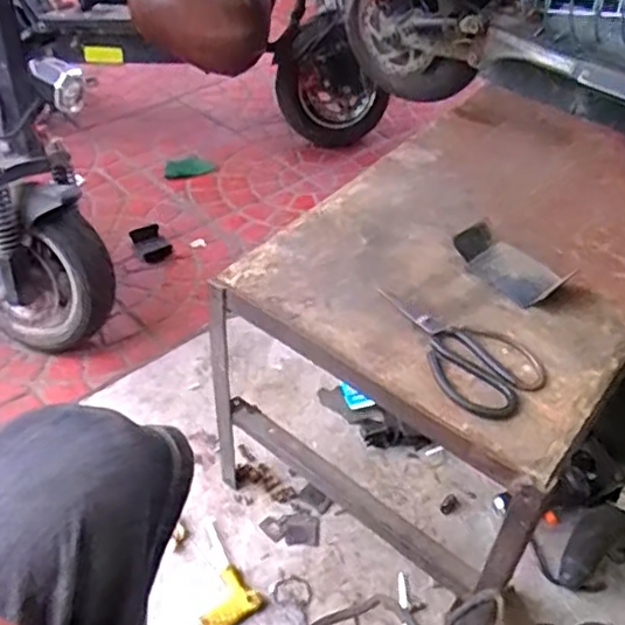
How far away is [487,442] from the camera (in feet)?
1.841

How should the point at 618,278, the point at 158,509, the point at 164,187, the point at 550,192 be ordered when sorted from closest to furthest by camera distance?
1. the point at 158,509
2. the point at 618,278
3. the point at 550,192
4. the point at 164,187

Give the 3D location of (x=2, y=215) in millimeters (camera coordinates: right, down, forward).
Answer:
(-419, -132, 961)

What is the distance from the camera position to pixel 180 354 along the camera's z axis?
42.36 inches

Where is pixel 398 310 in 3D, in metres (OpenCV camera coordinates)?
(0.080, -0.002, 0.654)

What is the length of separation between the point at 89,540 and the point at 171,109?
1.406m

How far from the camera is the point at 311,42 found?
1426 millimetres

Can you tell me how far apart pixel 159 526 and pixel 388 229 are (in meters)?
0.391

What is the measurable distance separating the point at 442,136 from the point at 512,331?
327 millimetres

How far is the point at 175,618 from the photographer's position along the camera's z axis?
2.620 feet

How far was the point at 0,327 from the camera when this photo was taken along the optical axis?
110.3cm

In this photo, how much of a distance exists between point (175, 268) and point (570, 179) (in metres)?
0.693

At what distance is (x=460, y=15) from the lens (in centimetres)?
94.1

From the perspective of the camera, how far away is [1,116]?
0.923 meters

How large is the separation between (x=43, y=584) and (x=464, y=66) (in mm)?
885

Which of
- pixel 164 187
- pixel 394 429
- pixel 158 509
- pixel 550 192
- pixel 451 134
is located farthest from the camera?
pixel 164 187

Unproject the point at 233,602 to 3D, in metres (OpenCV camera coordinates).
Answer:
(-0.090, 0.327, 0.818)

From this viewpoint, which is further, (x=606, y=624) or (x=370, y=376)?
(x=606, y=624)

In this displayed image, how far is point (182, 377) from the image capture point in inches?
40.94

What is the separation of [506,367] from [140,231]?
860mm

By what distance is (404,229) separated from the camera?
0.739 metres

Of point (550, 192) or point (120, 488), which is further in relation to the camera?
point (550, 192)

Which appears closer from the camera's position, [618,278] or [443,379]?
[443,379]
